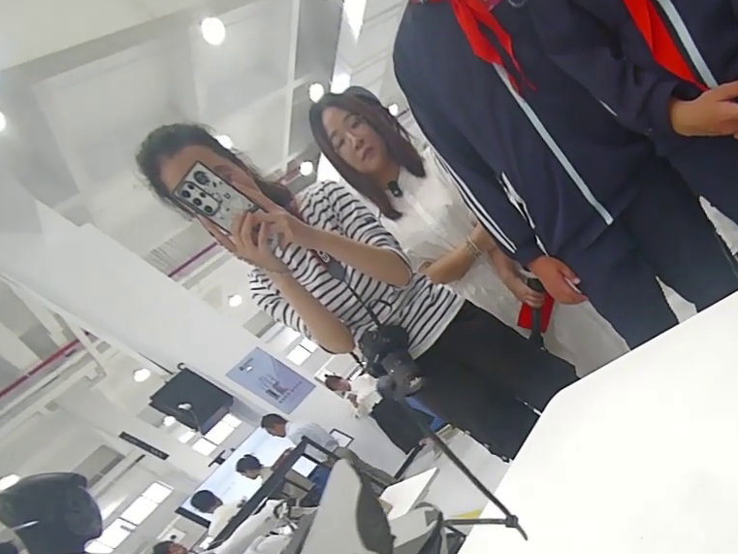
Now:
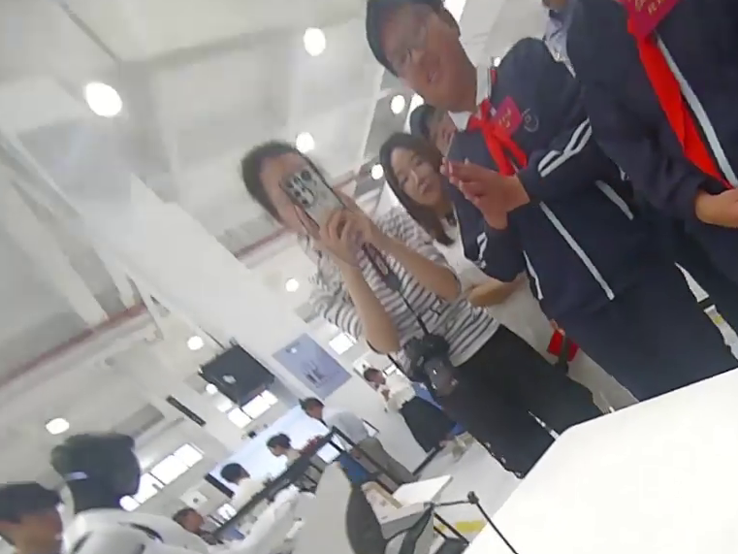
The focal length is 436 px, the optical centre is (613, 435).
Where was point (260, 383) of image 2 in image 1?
[220, 407]
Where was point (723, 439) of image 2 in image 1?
[730, 373]
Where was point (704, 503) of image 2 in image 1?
[722, 443]
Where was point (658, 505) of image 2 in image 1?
[669, 455]
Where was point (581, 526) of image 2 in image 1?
[584, 494]
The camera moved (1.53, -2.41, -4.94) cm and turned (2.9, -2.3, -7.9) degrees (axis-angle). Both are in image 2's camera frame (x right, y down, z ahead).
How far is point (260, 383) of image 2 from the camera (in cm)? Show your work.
In image 1: (220, 407)
Lens distortion: small
Without the rotation = (220, 407) rotated by (-2.9, 2.3, 7.9) degrees = (258, 379)
Disparity in y = 379 - 383 = -4 px, too small to triangulate
Estimated depth ≈ 344.4 cm
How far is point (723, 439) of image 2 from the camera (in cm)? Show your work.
In image 1: (730, 373)
Lens distortion: small
Without the rotation = (730, 373) rotated by (-2.9, 2.3, 7.9) degrees = (754, 413)
Disparity in x = 754 - 723 = 31 px
Pixels from centre = 754 - 613 = 141 px
Depth = (focal length × move right - pixels from centre × move ahead) / disparity = (436 × 1.53 - 141 × (-4.94)) / 31 = (667.08 - (-696.54)) / 31 = 1363.62 / 31 = 44.0 cm
